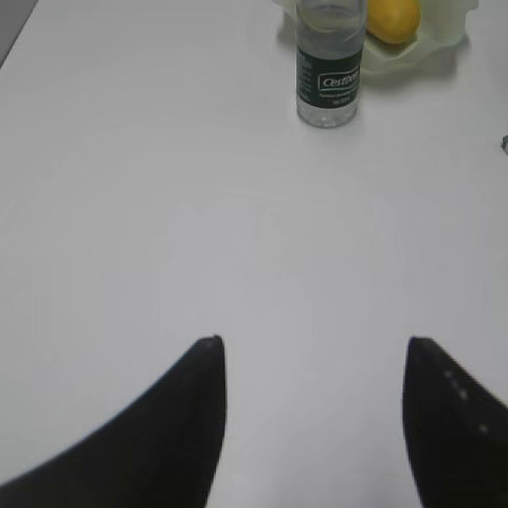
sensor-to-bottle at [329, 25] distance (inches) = 17
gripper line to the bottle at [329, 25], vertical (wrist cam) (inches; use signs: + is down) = -3
